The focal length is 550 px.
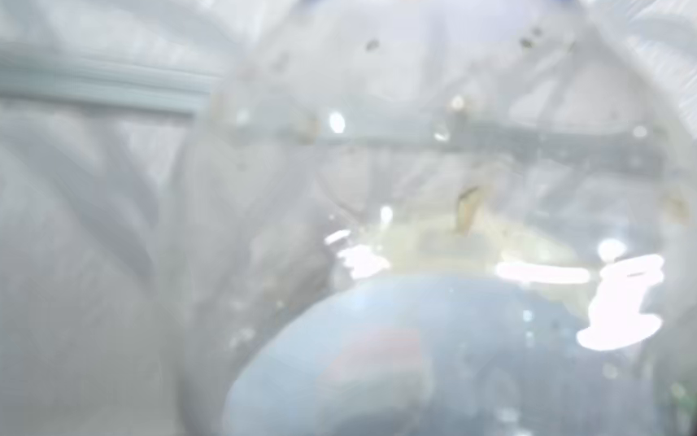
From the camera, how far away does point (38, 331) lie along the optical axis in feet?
1.92

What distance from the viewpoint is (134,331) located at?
612mm

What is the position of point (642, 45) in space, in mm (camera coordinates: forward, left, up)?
(588, -348, 190)

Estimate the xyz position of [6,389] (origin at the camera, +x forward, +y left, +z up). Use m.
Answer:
(0.607, 0.321, -0.153)

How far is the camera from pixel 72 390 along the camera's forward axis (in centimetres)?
62.5

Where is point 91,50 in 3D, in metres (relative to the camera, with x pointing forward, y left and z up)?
(0.477, 0.200, 0.127)

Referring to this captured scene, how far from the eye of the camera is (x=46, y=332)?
58.8cm

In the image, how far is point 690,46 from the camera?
602mm

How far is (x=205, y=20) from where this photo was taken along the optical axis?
483 mm

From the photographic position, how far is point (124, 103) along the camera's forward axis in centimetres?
48.2

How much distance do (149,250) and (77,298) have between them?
76mm

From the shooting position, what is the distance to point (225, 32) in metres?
0.49

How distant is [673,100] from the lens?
0.63m
